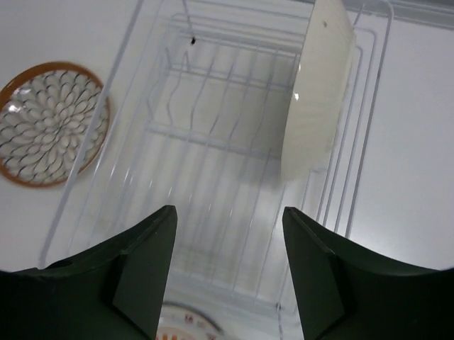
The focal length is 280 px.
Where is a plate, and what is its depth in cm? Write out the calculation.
Position in the image: (47, 103)
Edge pixels: (18, 184), (60, 62)
Size in the image = √((60 - 18)² + (184 - 62)²) = 129 px
True size ≈ 20.3 cm
Depth = focal length · true size / size in the image = 280 · 20.3 / 129 = 44.1 cm
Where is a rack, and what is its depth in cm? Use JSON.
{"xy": [194, 139], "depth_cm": 42.3}
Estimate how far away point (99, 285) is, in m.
0.067
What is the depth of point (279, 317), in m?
0.358
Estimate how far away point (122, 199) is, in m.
0.415
